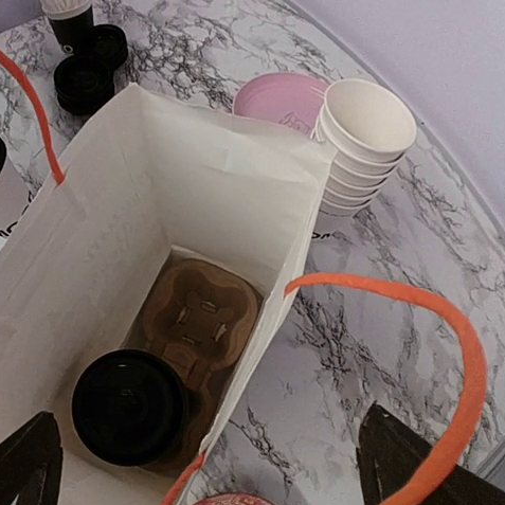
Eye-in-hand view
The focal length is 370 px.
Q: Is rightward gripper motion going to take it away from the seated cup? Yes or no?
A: Yes.
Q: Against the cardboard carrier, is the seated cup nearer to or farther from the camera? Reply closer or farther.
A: Closer.
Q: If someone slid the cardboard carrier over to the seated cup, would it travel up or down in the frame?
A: Down.
